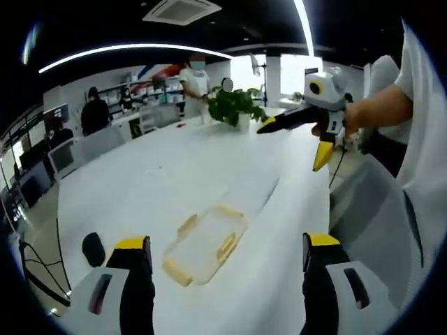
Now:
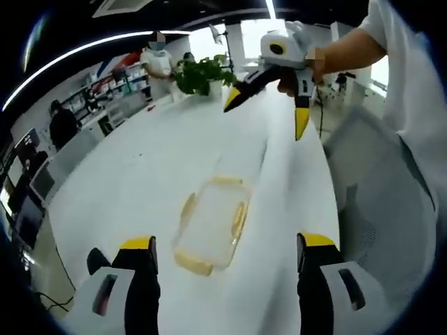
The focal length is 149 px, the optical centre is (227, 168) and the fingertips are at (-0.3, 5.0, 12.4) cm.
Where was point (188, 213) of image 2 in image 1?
[185, 230]
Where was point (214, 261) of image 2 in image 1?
[197, 276]
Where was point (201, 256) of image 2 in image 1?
[186, 269]
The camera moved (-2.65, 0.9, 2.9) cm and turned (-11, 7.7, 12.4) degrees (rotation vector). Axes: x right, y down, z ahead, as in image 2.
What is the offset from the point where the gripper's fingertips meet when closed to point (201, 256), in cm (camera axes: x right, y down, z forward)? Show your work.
Same point in image 1: (186, 269)
Lens distortion: too large to triangulate
Depth: about 21.0 cm
Right of the camera: about -4.1 cm
Down from the camera: about 14.6 cm
From the fingertips = (right, down, depth) - fingertips = (-4.1, 14.6, 21.0) - (-0.3, 5.0, 12.4) = (-3.8, 9.6, 8.6) cm
Between the fingers? no
